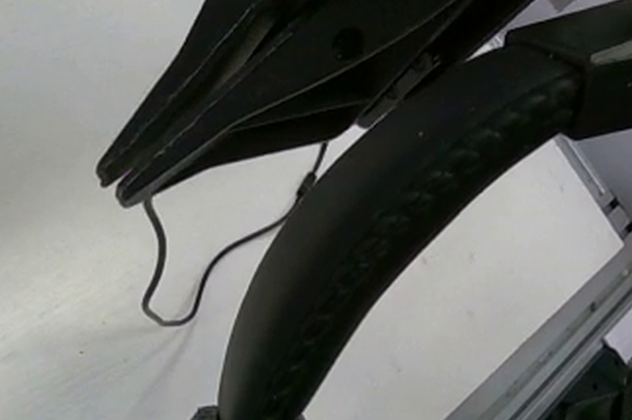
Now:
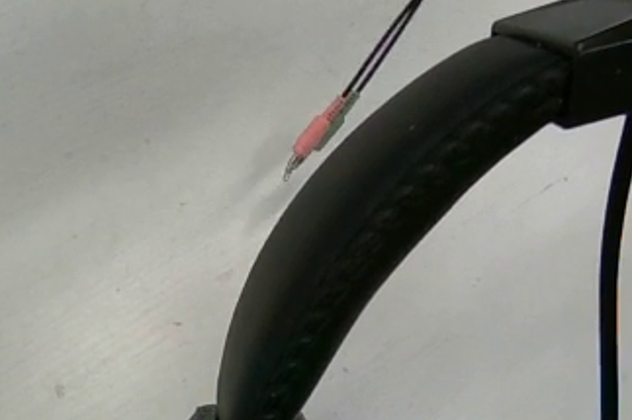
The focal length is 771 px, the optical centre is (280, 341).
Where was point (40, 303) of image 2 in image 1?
out of view
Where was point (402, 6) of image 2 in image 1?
hidden
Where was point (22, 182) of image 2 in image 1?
out of view
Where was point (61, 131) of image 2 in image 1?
out of view
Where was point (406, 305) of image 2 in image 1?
[169, 379]
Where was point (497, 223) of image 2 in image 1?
hidden
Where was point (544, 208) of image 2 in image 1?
hidden
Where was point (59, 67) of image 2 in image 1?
out of view
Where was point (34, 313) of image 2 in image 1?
out of view
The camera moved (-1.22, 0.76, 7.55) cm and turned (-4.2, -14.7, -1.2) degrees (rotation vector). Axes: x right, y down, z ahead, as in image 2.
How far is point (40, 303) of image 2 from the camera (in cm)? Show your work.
Match in image 1: out of view, so can't triangulate
Depth by eye ≈ 37.7 cm
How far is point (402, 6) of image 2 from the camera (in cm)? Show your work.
Match in image 1: hidden, so can't triangulate
Depth by eye ≈ 45.8 cm
